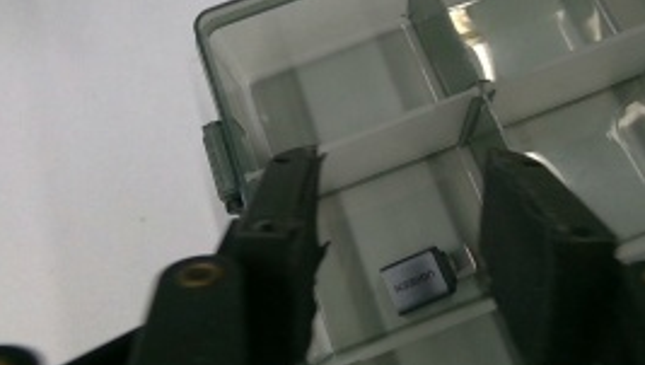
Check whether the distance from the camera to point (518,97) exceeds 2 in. Yep.
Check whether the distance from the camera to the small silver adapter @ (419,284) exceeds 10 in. Nope.
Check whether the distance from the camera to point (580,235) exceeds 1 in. Yep.
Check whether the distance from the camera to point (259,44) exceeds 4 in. Yep.
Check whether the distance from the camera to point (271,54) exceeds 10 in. Nope.
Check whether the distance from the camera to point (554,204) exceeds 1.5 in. Yep.
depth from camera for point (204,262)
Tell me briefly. Depth: 2.8 in.
